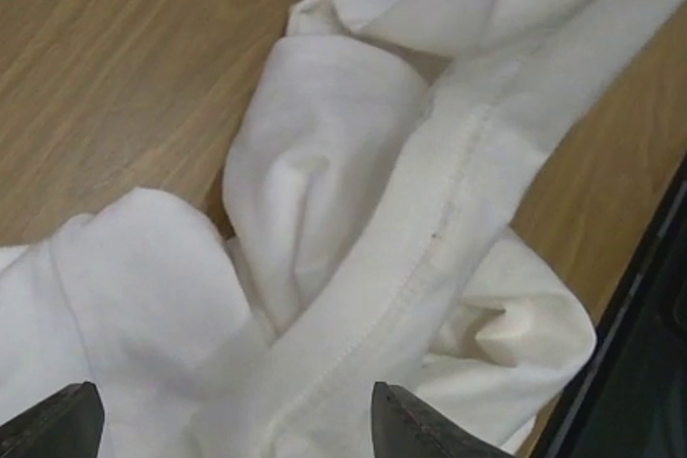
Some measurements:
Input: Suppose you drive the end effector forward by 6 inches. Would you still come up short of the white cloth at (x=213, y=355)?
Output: No.
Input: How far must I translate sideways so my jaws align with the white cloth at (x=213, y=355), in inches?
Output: Left: 0.4 inches.
